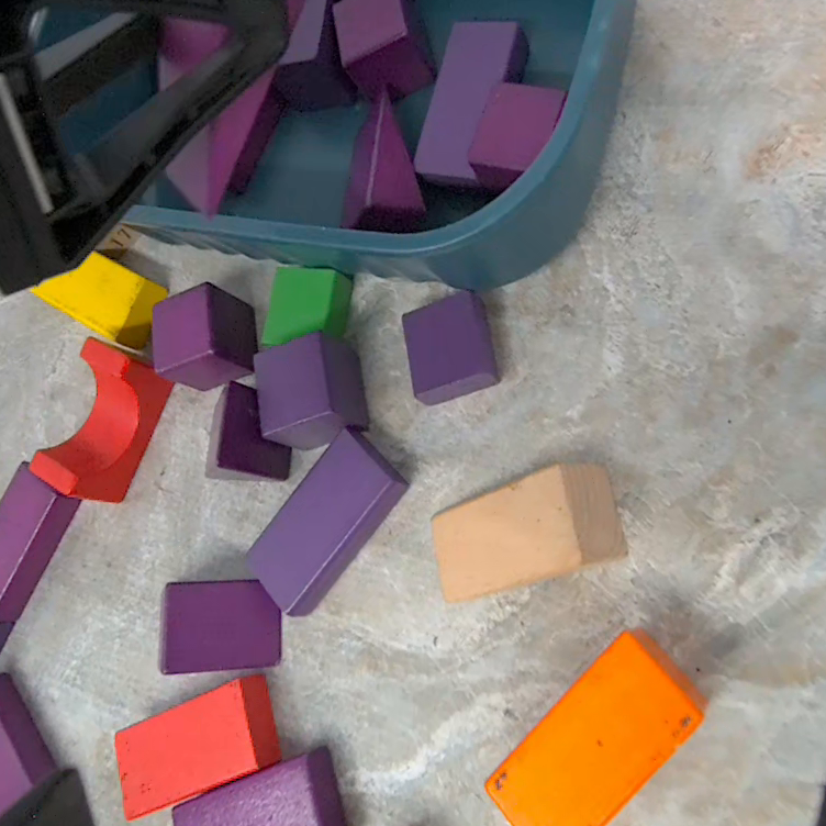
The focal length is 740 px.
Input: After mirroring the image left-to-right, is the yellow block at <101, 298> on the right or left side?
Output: Right
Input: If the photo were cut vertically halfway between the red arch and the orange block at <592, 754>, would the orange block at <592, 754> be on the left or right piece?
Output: Right
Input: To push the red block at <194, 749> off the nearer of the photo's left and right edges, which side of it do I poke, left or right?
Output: Right
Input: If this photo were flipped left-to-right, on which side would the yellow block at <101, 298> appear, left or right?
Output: Right
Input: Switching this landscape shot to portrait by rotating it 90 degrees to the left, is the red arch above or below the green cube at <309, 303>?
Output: Below
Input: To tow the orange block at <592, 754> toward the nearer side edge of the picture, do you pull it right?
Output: Yes
